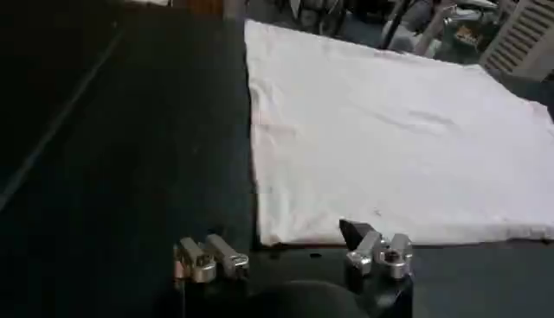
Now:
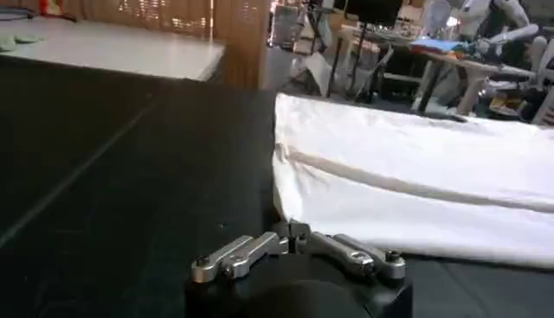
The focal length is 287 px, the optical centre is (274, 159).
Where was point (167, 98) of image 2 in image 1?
[134, 28]
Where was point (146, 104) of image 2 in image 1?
[115, 34]
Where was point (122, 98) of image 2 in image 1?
[88, 25]
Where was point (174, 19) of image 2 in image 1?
out of view
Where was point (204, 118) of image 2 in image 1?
[173, 52]
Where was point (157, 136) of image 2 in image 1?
[132, 70]
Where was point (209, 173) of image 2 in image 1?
[182, 107]
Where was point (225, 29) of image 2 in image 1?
out of view
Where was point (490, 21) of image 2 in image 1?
out of view
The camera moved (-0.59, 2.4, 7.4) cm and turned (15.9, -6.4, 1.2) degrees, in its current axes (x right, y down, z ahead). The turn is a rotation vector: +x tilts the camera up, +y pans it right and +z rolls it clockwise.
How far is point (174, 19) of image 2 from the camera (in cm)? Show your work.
Same point in image 1: out of view, so can't triangulate
Depth by eye ≈ 109.7 cm
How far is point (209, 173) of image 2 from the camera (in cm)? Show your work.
Same point in image 1: (182, 107)
Lens distortion: small
Corrected for the turn = (182, 107) rotated by (-15.9, 6.4, -1.2) degrees = (217, 189)
Shift in y = 189 − 173 = 16 px
Pixels from centre = 189 − 159 = 30 px
Depth = (focal length × move down − pixels from centre × move ahead) ÷ shift = (287 × 2.4 − 30 × 7.4) ÷ 16 = (688.8 − 222) ÷ 16 = 466.8 ÷ 16 = 29.2 cm
